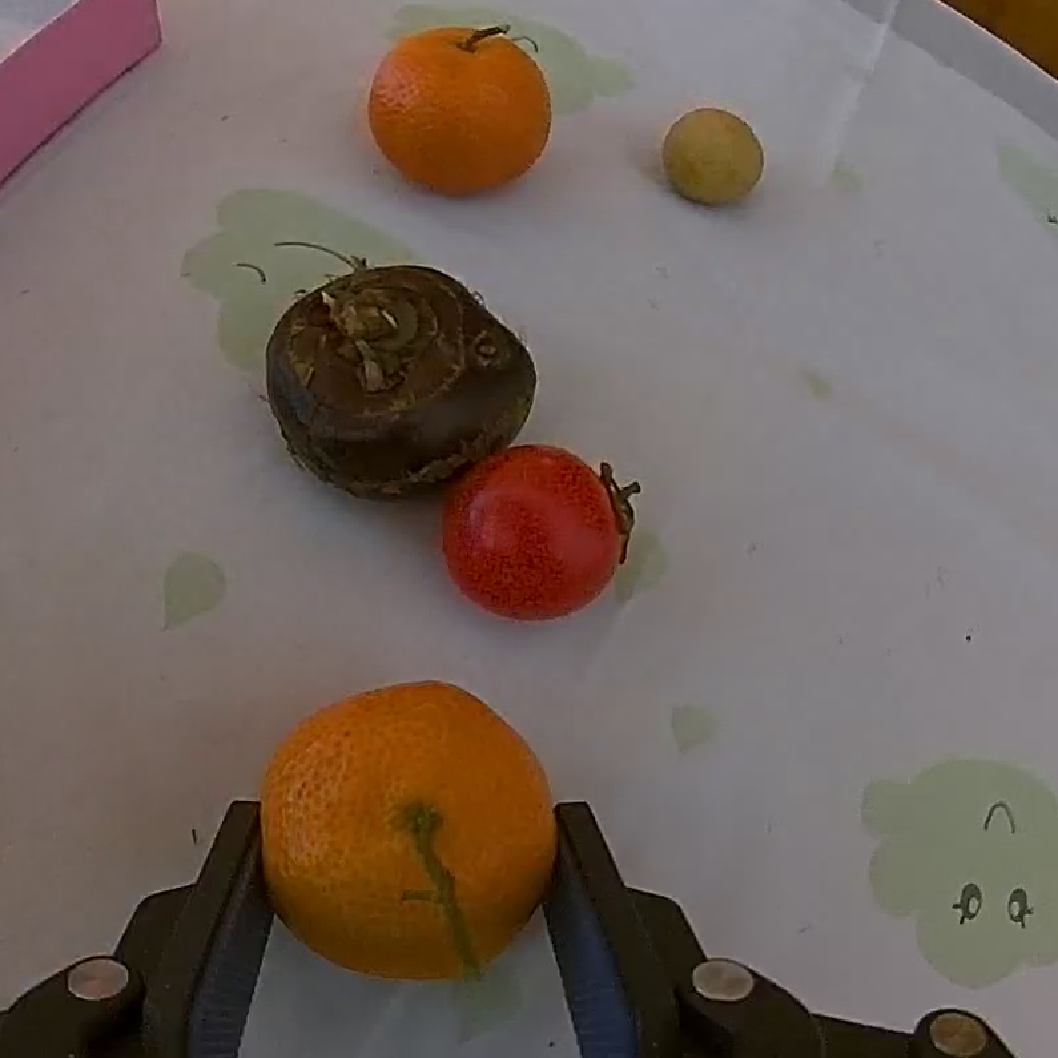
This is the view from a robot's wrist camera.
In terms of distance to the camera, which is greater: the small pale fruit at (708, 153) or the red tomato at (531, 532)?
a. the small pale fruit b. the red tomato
a
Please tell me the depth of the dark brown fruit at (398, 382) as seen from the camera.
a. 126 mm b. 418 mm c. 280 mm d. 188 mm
a
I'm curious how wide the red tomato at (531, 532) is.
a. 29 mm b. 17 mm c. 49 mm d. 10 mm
a
